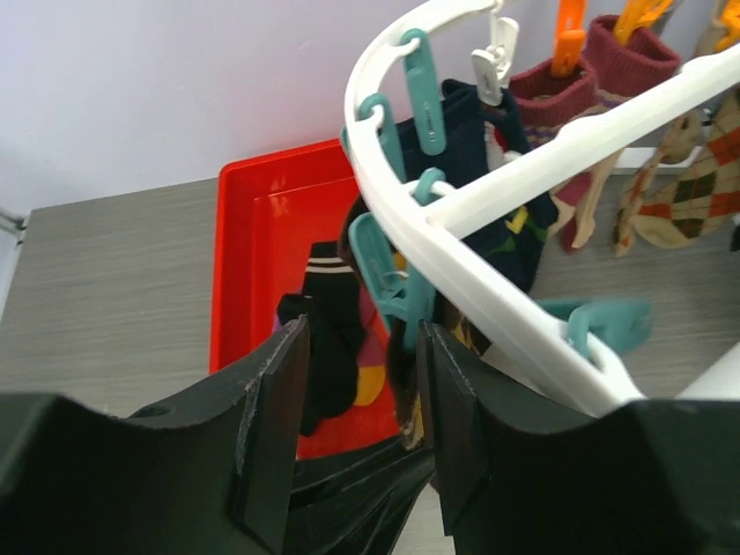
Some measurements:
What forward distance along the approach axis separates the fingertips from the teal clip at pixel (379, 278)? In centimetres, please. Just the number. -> 2.8
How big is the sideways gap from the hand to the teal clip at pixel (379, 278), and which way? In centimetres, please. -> right 0.6
